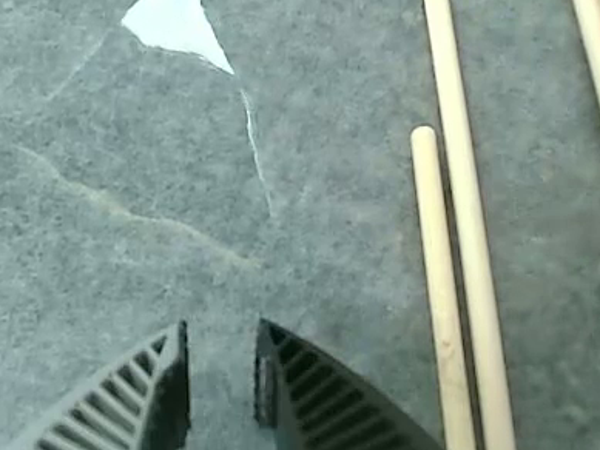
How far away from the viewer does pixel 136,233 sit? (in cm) 15.5 centimetres.
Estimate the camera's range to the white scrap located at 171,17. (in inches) About 6.7 inches.
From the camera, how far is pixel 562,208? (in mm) 160 millimetres.
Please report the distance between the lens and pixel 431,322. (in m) Roughly 0.152 metres.
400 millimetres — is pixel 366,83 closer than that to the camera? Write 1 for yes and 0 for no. 1
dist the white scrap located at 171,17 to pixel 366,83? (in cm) About 5.1 centimetres, straight-line.
